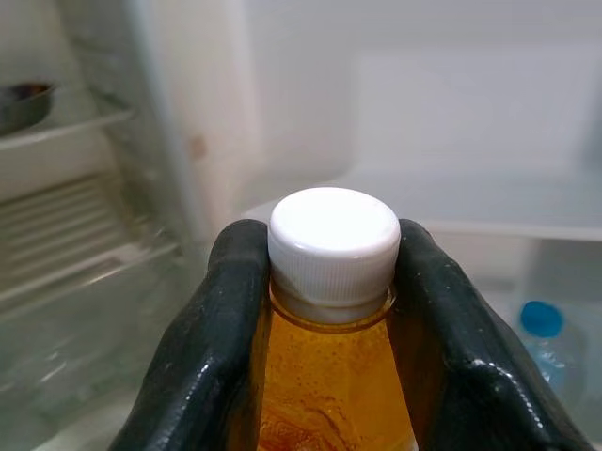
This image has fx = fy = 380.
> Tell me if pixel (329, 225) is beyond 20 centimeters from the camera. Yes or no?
no
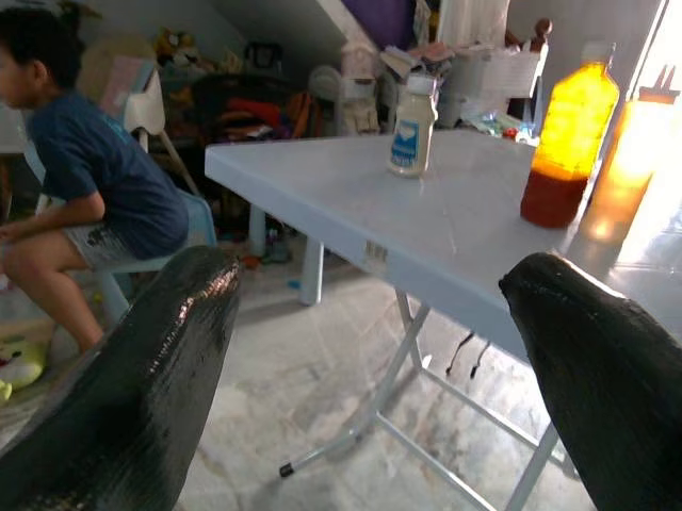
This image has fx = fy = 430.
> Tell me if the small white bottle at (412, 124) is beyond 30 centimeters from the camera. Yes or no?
yes
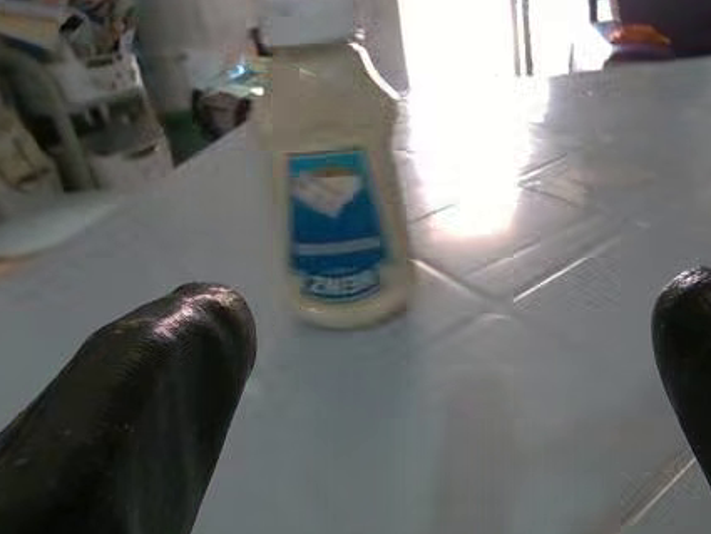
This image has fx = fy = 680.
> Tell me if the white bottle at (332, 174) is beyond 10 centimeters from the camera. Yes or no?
yes
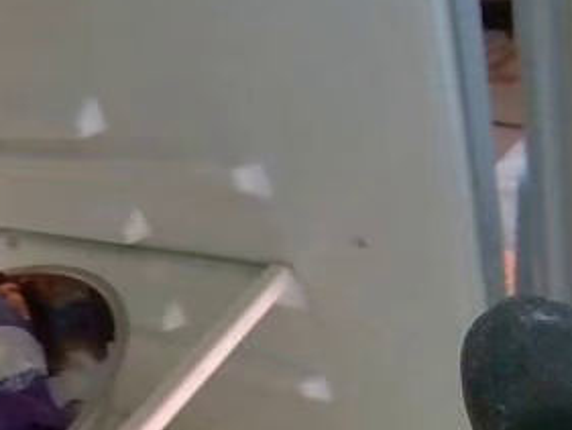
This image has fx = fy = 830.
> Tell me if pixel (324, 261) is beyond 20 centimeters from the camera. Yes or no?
yes
